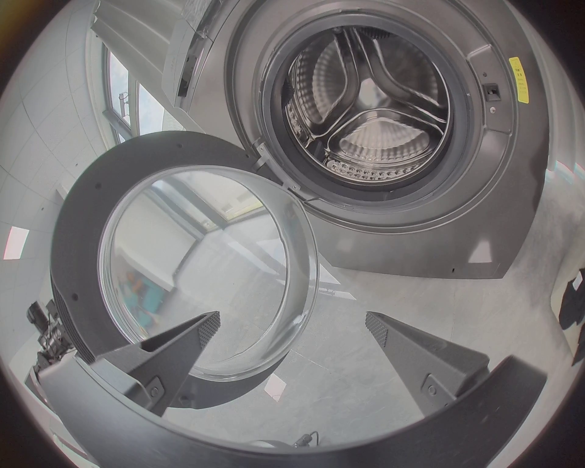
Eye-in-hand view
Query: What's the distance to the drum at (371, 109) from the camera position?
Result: 0.355 m.
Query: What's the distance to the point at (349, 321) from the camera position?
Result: 0.466 m.
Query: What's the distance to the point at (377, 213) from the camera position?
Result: 0.308 m.
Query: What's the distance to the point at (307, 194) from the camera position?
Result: 0.360 m.
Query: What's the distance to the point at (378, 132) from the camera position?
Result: 0.400 m.
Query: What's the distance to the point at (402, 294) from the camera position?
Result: 0.411 m.
